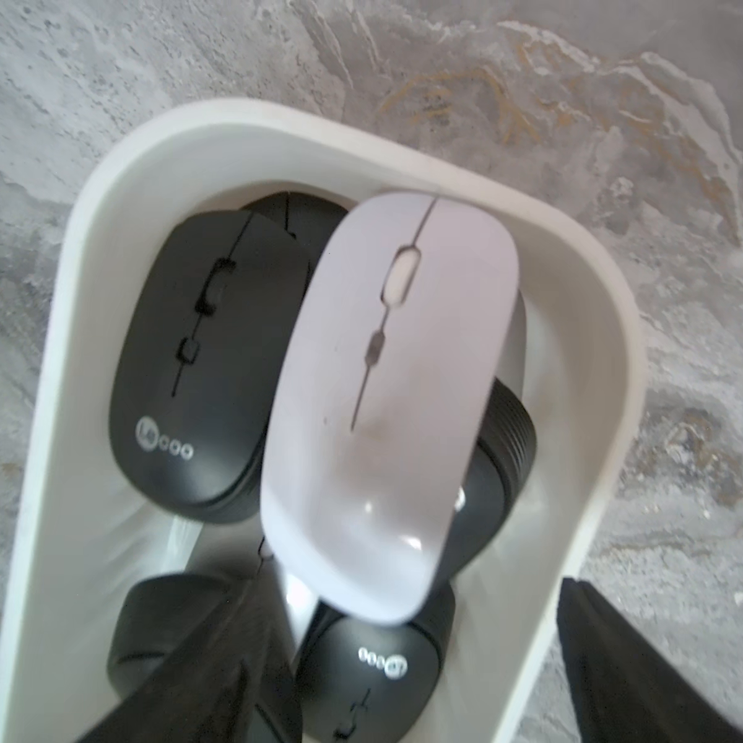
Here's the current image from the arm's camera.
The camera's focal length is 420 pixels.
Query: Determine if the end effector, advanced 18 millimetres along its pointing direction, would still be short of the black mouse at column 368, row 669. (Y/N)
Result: Y
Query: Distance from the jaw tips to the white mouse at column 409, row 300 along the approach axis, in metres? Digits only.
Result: 0.037
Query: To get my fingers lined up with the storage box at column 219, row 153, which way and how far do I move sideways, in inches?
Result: left 2.2
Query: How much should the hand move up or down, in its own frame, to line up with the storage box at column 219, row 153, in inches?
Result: up 3.4
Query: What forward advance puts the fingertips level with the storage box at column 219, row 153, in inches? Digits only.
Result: 2.6
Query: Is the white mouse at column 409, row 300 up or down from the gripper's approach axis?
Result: up
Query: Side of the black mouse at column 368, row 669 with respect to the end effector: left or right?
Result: left
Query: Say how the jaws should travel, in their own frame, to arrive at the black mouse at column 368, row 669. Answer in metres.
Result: left 0.021, down 0.094 and forward 0.039
